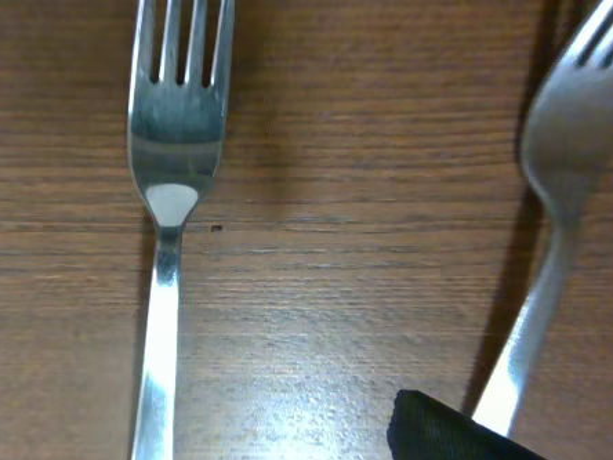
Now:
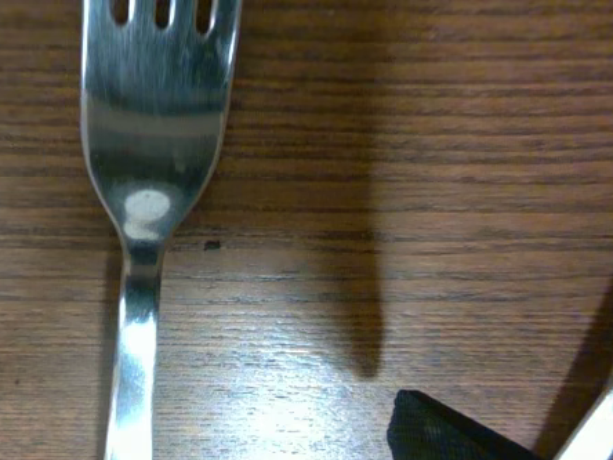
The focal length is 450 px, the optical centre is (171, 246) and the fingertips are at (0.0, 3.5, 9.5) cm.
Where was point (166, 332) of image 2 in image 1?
[185, 293]
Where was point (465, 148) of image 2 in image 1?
[389, 158]
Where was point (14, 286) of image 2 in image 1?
[77, 260]
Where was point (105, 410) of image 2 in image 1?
[140, 358]
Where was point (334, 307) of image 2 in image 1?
[305, 273]
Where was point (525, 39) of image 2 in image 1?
[421, 85]
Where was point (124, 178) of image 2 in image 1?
[156, 183]
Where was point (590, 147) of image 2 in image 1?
[475, 155]
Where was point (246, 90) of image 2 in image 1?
[236, 122]
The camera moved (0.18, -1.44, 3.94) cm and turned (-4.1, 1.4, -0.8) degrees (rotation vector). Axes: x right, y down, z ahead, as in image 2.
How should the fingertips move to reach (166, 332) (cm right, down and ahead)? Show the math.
Same point in image 1: (185, 293)
Lens distortion: small
Without the rotation = (185, 293) rotated by (4.1, -1.4, 0.8) degrees = (174, 261)
Disparity in y = 261 - 332 = -71 px
Pixels from centre = 261 - 246 = 15 px
Depth = (focal length * move down - pixels from centre * move ahead) / disparity = (450 * (-1.44) - 15 * 3.94) / (-71) = (-648 - 59.1) / (-71) = -707.1 / (-71) = 10.0 cm
Right of the camera = (x - centre x) * depth / focal length = (166 - 171) * 10.0 / 450 = -0.1 cm
Down from the camera = (y - centre y) * depth / focal length = (332 - 246) * 10.0 / 450 = 1.9 cm
From the fingertips = (right, down, depth) - fingertips = (-0.1, 1.9, 10.0) - (0.0, 3.5, 9.5) = (-0.1, -1.6, 0.5) cm
Is that point where the fingertips would close? maybe
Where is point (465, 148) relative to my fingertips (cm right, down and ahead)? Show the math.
Same point in image 1: (389, 158)
Lens distortion: small
Without the rotation = (389, 158) rotated by (4.1, -1.4, 0.8) degrees = (380, 128)
Disparity in x = 380 - 465 = -85 px
Pixels from centre = 380 - 171 = 209 px
Depth = (focal length * move right - pixels from centre * move ahead) / disparity = (450 * 0.18 - 209 * 3.94) / (-85) = (81 - 823.46) / (-85) = -742.46 / (-85) = 8.7 cm
Right of the camera = (x - centre x) * depth / focal length = (465 - 171) * 8.7 / 450 = 5.7 cm
Down from the camera = (y - centre y) * depth / focal length = (148 - 246) * 8.7 / 450 = -1.9 cm
From the fingertips = (right, down, depth) - fingertips = (5.7, -1.9, 8.7) - (0.0, 3.5, 9.5) = (5.7, -5.4, -0.8) cm
Is that point where the fingertips would close? no
